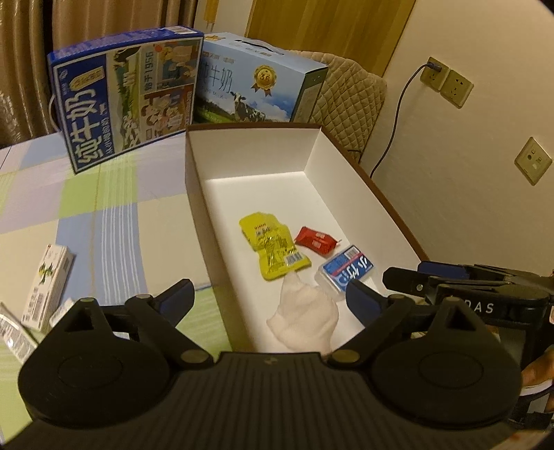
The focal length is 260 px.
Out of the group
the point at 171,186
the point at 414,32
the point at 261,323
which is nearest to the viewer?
the point at 261,323

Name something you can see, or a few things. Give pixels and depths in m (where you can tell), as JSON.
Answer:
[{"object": "white tray box", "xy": [194, 187]}, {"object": "table", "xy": [114, 222], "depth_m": 0.349}]

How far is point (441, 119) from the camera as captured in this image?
60.0 cm

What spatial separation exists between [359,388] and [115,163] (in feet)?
1.685

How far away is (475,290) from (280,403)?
0.461 ft

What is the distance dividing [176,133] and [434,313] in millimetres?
558

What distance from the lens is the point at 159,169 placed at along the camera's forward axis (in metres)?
0.442

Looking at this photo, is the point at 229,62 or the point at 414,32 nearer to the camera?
the point at 229,62

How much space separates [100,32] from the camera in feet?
2.652

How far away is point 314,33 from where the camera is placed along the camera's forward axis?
0.545m

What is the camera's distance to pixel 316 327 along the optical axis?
0.931ft

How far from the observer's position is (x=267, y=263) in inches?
14.19

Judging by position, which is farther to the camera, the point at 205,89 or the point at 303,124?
the point at 205,89

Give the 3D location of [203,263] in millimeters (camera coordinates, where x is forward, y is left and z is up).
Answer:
(350, 94, -59)

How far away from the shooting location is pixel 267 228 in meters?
0.383

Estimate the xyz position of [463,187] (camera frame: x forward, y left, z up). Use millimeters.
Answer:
(591, -556, 96)

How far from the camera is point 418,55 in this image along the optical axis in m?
0.590

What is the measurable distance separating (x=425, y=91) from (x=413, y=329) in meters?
0.808
